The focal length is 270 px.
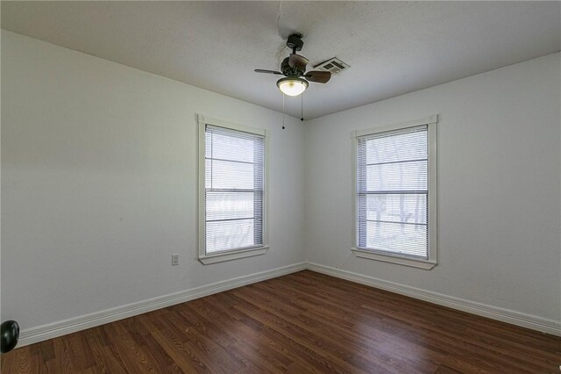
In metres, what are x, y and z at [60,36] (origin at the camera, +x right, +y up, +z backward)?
(-1.95, 1.33, -2.42)

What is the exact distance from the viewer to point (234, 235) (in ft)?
12.9

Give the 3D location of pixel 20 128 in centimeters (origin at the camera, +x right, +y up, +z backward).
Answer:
(-227, 51, -239)

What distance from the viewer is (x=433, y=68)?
2.94 meters

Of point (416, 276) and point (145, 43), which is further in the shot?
point (416, 276)

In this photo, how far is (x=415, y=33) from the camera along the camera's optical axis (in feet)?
7.70

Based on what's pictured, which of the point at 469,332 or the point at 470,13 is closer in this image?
the point at 470,13

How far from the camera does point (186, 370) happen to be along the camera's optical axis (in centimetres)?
204

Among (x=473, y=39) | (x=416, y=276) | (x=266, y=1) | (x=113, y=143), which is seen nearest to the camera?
(x=266, y=1)

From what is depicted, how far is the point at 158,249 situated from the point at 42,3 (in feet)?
7.88

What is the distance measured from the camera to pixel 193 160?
3.49m

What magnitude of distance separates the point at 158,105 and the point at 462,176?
3.65 m

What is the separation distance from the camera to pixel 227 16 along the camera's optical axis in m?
2.14

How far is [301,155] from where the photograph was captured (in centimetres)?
493

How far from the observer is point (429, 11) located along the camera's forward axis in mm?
2076

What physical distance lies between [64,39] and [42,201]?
1476mm

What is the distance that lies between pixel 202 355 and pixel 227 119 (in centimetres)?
282

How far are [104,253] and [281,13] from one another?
2795mm

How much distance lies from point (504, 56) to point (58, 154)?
4413mm

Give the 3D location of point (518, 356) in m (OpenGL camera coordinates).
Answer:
(1.95, -1.39, -2.24)

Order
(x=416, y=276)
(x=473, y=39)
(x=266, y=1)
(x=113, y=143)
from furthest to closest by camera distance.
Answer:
1. (x=416, y=276)
2. (x=113, y=143)
3. (x=473, y=39)
4. (x=266, y=1)

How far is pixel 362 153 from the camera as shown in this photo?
418 cm

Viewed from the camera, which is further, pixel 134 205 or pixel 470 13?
pixel 134 205
